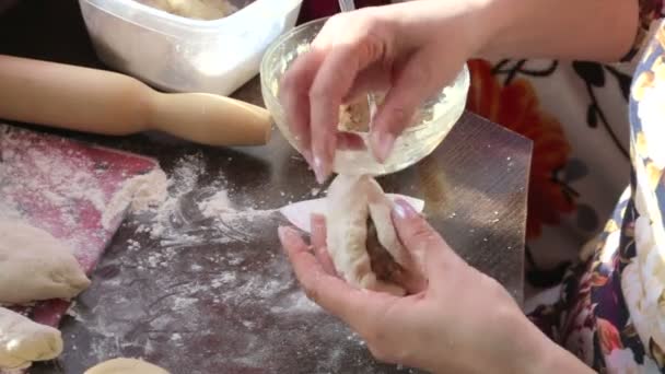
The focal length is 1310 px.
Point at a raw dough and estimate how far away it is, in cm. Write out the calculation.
Location: (361, 241)
Endpoints: (343, 175), (383, 291)
Size in the image = √((383 − 343)² + (291 − 175)²) = 123 px
True size ≈ 9.0 cm
Depth = focal length × true size ÷ size in the image = 1310 × 9.0 ÷ 123 = 95.9 cm
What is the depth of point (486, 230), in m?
1.046
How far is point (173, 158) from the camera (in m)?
1.093
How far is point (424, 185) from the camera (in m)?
1.087
